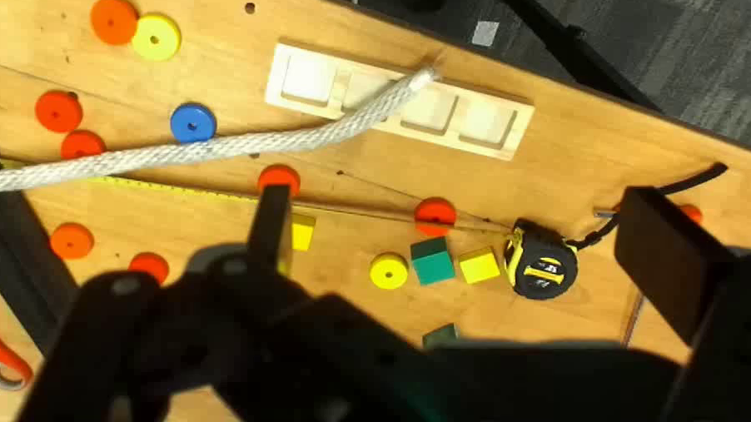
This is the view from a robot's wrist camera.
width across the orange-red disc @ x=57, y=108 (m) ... 0.039
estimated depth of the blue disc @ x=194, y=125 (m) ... 0.520
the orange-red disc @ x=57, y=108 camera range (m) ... 0.512
